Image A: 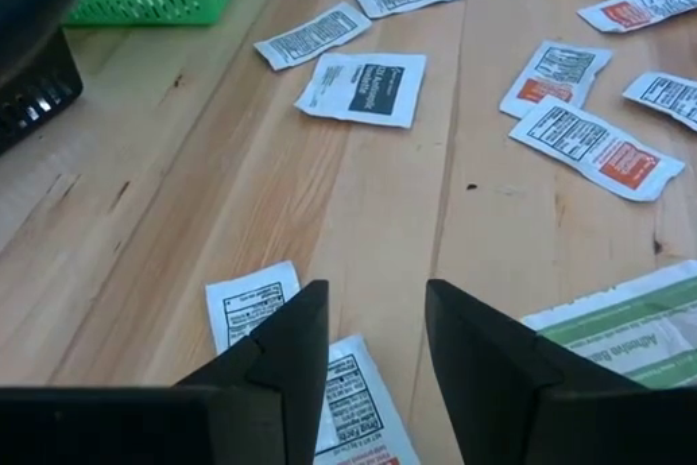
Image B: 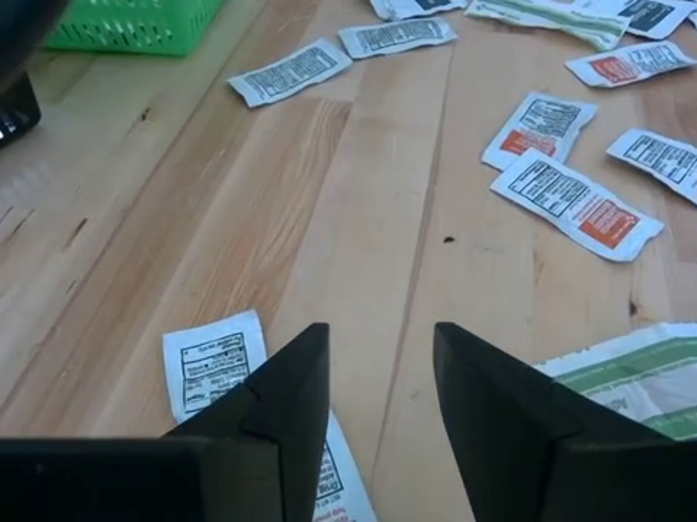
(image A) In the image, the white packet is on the right.
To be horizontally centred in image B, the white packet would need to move left.
